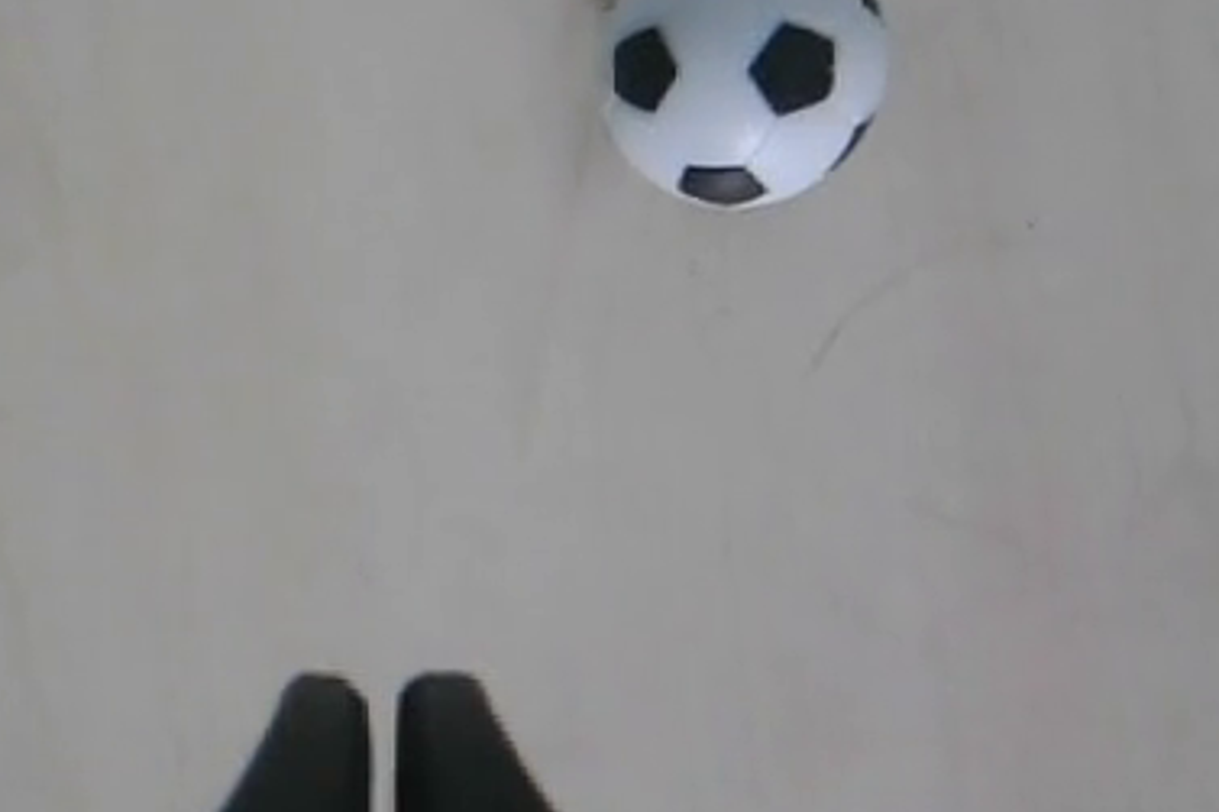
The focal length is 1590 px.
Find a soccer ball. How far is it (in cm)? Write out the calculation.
Location: (748, 33)
Endpoints: (609, 66), (887, 66)
Size in the image = 887 - 609 = 278 px
Actual size: about 3.3 cm
Depth = focal length * actual size / size in the image = 1590 * 3.3 / 278 = 18.9 cm
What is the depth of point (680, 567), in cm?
22.6
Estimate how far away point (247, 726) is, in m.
0.22
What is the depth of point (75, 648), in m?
0.21
